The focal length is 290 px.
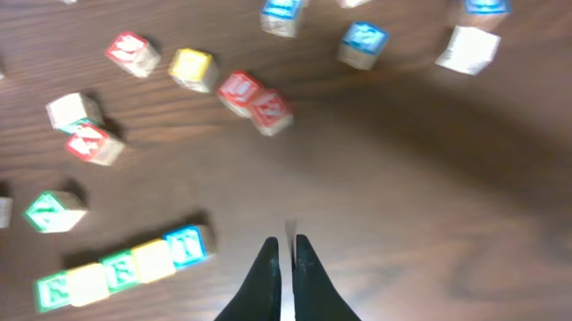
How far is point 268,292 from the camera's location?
0.064 m

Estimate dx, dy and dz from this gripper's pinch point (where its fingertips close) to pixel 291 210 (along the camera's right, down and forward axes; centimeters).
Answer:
(0.9, 1.6, 19.2)

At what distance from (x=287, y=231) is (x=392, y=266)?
0.104 metres

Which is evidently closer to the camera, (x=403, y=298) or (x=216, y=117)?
(x=403, y=298)

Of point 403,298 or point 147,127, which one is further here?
point 147,127

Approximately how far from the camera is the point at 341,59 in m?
0.318

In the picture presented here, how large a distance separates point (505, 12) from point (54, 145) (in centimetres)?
51.9

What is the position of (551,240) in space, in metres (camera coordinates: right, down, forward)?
(0.251, 0.076, 0.269)

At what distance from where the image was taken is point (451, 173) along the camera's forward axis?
11.29 inches

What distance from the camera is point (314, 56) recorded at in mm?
321

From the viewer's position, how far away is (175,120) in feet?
1.027

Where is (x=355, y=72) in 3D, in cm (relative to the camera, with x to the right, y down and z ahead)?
(7.8, -9.4, 31.5)

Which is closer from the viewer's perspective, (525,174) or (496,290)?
(496,290)

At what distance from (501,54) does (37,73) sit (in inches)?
20.61

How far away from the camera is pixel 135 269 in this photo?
25.2 cm

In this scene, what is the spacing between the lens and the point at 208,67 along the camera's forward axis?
30.0 centimetres

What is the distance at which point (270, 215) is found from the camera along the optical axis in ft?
0.941

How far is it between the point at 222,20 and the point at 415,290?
13.77 inches

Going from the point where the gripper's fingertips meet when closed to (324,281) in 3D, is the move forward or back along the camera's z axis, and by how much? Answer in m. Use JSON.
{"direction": "back", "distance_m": 0.027}

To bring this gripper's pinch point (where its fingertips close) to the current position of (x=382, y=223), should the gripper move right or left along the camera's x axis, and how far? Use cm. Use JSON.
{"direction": "right", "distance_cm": 9.7}

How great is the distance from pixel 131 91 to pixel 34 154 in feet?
0.408

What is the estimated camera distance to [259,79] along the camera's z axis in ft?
1.044

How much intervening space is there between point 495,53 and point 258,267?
364 mm

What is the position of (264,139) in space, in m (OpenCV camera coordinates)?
(-0.020, -0.020, 0.303)

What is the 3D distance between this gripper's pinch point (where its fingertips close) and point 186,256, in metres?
0.186
